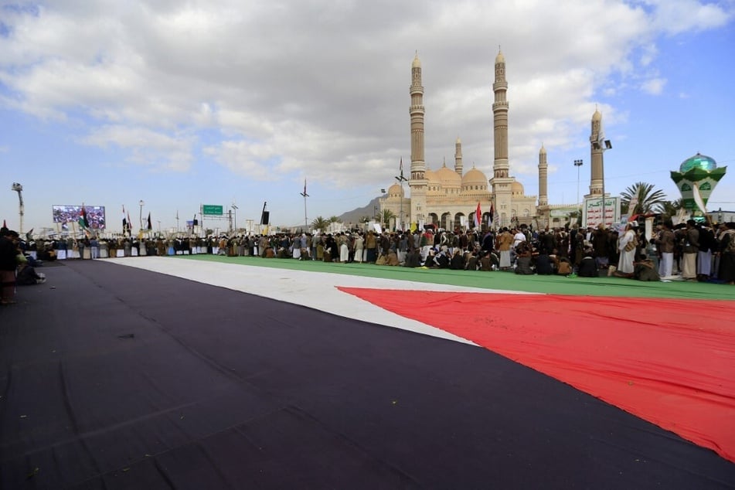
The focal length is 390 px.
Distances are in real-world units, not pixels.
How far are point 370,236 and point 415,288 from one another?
29.8 feet

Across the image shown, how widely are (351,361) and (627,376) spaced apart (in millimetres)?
2442

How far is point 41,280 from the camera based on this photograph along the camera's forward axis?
1109 cm

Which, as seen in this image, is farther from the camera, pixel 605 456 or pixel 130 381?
pixel 130 381

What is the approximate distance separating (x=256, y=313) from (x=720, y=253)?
10688 millimetres

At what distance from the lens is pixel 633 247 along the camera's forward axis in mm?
10445

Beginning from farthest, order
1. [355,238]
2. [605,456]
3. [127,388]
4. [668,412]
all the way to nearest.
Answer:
[355,238]
[127,388]
[668,412]
[605,456]

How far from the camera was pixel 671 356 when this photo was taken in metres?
3.88

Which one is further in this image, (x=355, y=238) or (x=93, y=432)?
(x=355, y=238)

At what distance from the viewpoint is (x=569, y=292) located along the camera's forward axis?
8094mm

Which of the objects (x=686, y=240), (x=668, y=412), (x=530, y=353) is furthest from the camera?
(x=686, y=240)

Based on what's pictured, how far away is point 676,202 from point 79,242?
150ft

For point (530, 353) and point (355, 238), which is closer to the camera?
point (530, 353)

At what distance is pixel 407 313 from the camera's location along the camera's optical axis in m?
6.23

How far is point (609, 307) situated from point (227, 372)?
18.9 feet

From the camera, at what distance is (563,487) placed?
1934 millimetres

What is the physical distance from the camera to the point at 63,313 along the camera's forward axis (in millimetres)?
6559

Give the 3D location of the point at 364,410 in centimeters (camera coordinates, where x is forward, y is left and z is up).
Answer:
(280, 2, -117)

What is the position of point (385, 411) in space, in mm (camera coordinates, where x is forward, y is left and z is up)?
(2775, -125, -1170)

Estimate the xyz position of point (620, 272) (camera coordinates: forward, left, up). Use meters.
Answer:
(10.84, -6.93, -0.75)

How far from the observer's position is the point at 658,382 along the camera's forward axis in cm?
324

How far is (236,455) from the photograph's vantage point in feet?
7.38

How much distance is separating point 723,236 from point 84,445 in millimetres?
12326
